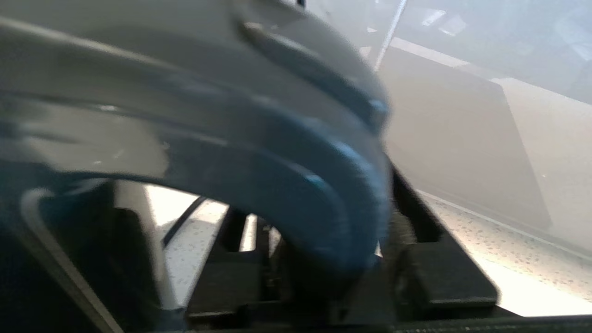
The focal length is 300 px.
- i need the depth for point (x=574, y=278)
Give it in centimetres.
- It's about 27.4 centimetres away.
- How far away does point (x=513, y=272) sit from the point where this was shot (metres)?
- Close to 0.275 metres.
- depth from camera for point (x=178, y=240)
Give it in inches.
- 9.2 inches.
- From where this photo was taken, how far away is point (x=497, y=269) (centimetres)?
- 27.7 centimetres, roughly.
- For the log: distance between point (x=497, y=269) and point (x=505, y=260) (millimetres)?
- It's about 11 millimetres.
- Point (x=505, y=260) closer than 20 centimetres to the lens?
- no
